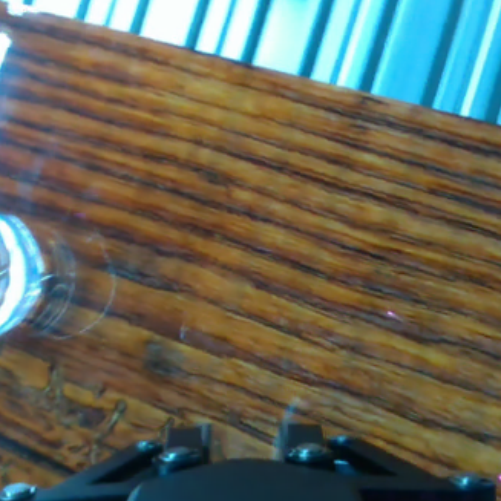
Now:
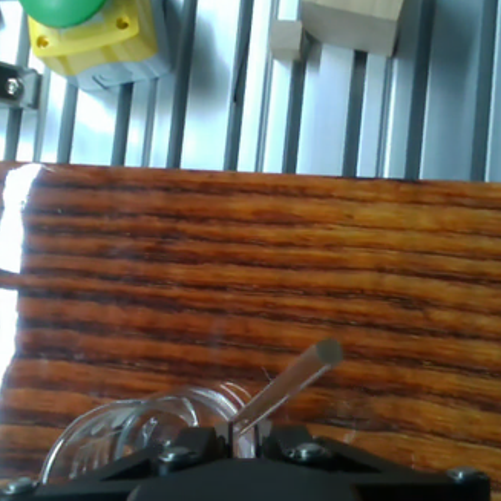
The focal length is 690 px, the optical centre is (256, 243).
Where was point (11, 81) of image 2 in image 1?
out of view
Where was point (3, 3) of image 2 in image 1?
out of view
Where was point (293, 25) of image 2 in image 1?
out of view
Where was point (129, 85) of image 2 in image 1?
out of view
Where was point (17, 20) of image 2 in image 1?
out of view
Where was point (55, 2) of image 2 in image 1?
out of view
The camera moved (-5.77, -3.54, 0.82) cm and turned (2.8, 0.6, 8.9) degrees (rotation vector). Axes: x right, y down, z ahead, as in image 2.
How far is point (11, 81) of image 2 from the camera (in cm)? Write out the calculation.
Match in image 1: out of view, so can't triangulate
Depth ≈ 48.1 cm
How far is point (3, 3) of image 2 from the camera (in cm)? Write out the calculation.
Match in image 1: out of view, so can't triangulate
Depth ≈ 50.5 cm
